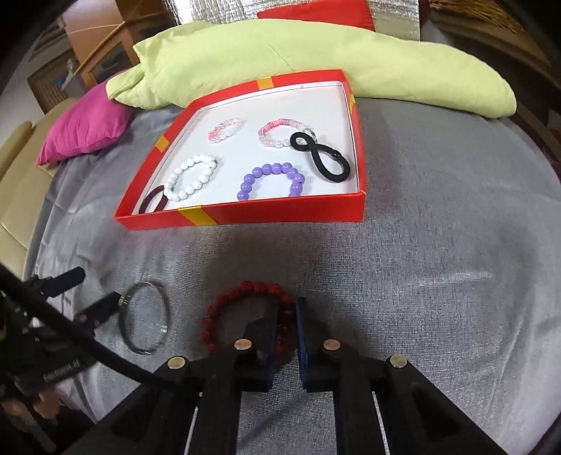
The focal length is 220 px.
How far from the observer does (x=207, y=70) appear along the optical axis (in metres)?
0.259

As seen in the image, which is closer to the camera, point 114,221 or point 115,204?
point 114,221

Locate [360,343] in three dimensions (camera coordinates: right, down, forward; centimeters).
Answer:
(4.4, 5.6, 11.1)

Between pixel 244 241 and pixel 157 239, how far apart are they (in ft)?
0.330

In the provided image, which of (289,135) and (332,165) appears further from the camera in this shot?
(289,135)

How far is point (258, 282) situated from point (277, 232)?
0.040 m

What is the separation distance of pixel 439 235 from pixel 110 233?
0.356 metres

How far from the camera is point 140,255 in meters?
0.184

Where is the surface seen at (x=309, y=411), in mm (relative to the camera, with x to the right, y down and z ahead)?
(15, 95, 98)

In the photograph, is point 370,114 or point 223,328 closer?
point 223,328

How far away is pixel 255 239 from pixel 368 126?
0.185m

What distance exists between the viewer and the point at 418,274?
121 mm

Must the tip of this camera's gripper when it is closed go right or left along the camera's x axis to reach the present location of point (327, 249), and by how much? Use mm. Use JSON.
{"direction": "right", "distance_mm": 28}

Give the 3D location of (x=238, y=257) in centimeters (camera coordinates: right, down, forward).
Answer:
(-3.4, 0.8, 15.6)

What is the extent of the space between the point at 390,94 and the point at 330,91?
9.3cm

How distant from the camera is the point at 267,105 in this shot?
25.9 cm

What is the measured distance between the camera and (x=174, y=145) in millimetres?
277

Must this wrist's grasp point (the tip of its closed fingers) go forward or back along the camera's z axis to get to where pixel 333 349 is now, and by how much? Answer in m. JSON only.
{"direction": "back", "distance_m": 0.055}

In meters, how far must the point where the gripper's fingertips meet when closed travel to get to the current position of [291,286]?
0.014

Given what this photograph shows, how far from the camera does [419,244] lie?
130 millimetres

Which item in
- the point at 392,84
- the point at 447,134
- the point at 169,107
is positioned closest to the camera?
the point at 447,134

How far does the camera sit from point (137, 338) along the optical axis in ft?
0.457

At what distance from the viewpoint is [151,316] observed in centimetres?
14.7

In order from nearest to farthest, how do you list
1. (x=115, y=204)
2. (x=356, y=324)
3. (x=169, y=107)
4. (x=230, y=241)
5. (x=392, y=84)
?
(x=356, y=324)
(x=230, y=241)
(x=392, y=84)
(x=115, y=204)
(x=169, y=107)

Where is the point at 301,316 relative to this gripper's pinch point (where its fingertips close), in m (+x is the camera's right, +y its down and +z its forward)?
(0.007, -0.003, -0.029)

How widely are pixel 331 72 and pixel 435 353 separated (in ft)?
1.177

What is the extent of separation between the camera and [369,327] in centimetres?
11.4
